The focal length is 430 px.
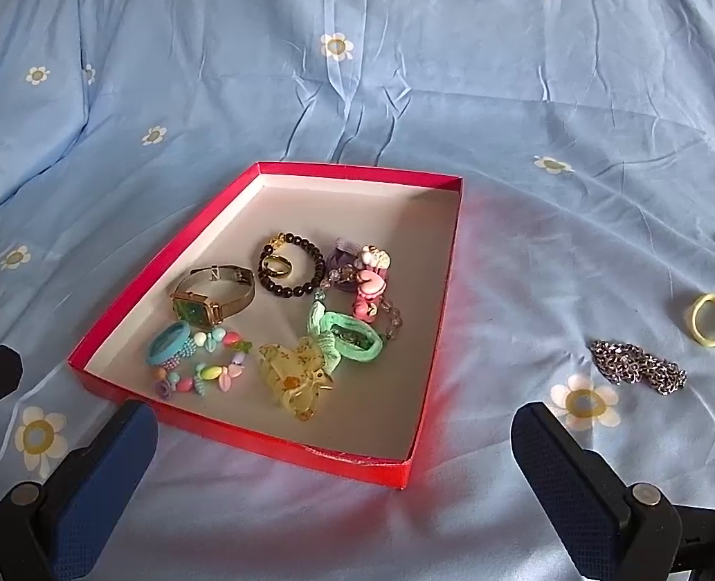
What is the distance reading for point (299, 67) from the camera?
54.0 centimetres

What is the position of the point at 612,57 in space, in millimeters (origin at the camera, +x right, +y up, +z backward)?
(345, 304, -429)

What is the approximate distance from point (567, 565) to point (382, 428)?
0.116m

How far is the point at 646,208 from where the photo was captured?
1.178 feet

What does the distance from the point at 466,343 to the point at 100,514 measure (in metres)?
0.223

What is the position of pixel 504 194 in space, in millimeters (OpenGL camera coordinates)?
(137, 88, -370)

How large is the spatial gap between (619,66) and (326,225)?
0.449 meters

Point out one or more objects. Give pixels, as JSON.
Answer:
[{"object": "shallow red cardboard tray", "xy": [432, 289]}]

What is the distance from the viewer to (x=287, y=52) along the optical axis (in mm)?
536

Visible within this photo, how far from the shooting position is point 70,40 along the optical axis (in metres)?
0.617

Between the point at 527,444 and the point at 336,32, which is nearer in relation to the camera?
the point at 527,444

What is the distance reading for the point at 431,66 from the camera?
50.9 centimetres

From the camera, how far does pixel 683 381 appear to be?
208 mm

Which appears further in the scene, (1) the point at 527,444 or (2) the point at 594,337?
(2) the point at 594,337

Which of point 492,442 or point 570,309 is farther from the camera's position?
point 570,309

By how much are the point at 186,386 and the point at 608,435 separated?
240 millimetres

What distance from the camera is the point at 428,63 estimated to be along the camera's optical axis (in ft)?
1.672

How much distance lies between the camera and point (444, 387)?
22.9cm
